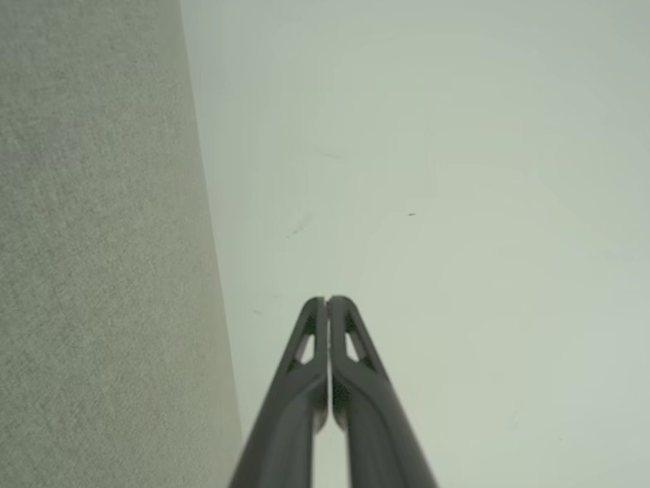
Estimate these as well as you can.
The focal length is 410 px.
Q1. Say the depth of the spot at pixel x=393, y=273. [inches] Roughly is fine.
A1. about 26 in

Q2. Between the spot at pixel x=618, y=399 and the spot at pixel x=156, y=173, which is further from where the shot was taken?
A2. the spot at pixel x=618, y=399

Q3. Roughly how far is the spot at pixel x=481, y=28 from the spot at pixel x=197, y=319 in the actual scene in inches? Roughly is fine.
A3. about 19 in

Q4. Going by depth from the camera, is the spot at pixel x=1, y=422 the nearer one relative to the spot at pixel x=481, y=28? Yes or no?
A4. yes

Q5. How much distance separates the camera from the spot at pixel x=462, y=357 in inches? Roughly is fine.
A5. about 29 in

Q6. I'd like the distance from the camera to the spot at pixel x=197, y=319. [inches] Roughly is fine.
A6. about 14 in

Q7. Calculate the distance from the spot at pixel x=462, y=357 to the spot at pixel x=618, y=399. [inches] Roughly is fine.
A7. about 13 in

